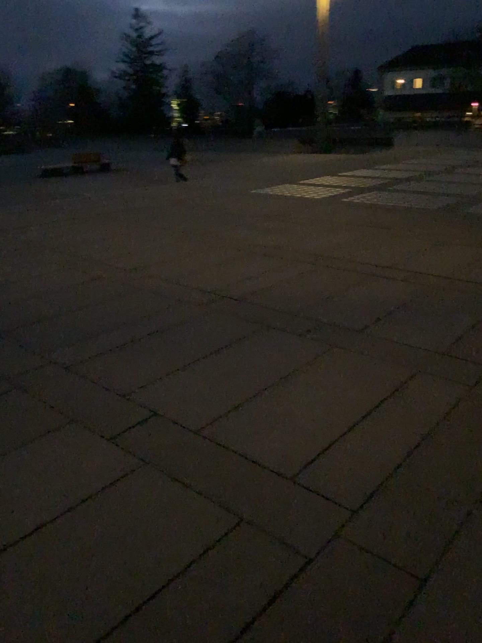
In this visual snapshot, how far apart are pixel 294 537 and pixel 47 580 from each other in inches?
43.8

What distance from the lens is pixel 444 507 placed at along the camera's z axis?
2686mm

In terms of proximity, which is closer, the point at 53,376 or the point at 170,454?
the point at 170,454

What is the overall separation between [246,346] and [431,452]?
6.20ft

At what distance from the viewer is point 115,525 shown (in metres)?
2.62

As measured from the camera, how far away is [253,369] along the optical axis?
4.20 m

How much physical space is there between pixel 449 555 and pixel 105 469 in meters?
1.83

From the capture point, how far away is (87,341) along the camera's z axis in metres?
4.76

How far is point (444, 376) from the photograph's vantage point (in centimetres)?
400

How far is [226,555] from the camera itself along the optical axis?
2.43 metres

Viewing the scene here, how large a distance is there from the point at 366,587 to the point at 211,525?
776 millimetres

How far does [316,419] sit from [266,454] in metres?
0.51

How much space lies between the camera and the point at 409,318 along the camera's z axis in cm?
499

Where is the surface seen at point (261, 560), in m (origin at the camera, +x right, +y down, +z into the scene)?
(0.09, 1.10, 2.40)

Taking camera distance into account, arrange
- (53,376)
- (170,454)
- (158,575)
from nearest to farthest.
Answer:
(158,575) < (170,454) < (53,376)

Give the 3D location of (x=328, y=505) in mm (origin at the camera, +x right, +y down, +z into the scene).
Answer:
(455, 973, 2734)

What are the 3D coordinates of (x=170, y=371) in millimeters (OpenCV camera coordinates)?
(-542, 449, 4188)

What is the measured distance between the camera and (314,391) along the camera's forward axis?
12.6ft

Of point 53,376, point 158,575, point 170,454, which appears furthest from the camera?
point 53,376

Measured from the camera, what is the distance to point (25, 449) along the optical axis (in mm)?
3229

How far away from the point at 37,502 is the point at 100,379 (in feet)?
4.58
